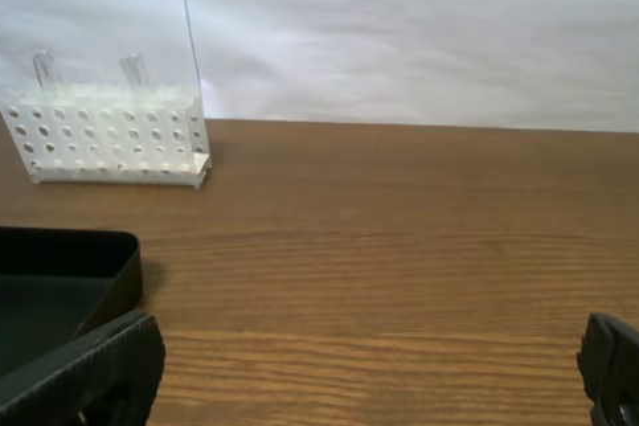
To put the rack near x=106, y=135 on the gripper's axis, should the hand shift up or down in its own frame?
down

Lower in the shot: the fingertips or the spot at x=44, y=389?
the spot at x=44, y=389

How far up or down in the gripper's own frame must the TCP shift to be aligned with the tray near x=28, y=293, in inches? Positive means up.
-5.5

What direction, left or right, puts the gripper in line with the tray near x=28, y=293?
left

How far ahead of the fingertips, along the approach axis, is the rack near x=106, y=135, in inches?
13.2

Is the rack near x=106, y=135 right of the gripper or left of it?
left

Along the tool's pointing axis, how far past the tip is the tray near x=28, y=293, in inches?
7.0

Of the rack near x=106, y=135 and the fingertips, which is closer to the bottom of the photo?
the fingertips

